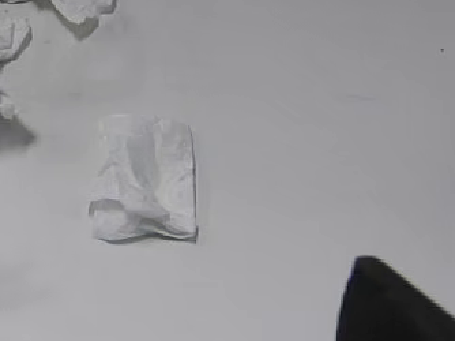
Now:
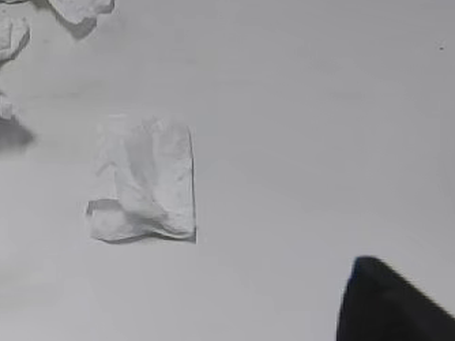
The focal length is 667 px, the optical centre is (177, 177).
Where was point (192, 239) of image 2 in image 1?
[193, 239]
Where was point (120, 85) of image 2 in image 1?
[122, 85]
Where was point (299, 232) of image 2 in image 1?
[299, 233]
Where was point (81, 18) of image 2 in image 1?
[83, 18]
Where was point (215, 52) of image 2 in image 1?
[217, 53]
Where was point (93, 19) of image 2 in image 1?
[95, 19]
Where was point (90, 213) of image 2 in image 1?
[92, 213]
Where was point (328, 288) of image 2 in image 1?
[329, 289]
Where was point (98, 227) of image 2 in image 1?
[100, 227]
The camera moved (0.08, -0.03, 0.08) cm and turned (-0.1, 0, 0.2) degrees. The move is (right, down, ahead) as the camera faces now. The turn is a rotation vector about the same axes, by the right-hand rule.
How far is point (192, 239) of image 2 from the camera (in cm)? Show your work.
Same point in image 1: (193, 239)
Lens distortion: small
With the camera's turn undone = (193, 239) rotated by (0.1, 0, -0.2) degrees = (193, 238)
Shift in x = 193 - 192 = 1 px, too small to triangulate
Depth ≈ 36.6 cm
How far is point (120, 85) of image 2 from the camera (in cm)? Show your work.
Same point in image 1: (122, 85)
Lens distortion: small
With the camera's turn undone = (122, 85) rotated by (0.1, 0, -0.2) degrees = (122, 84)
Shift in x = 122 - 120 = 2 px, too small to triangulate
Depth ≈ 44.0 cm
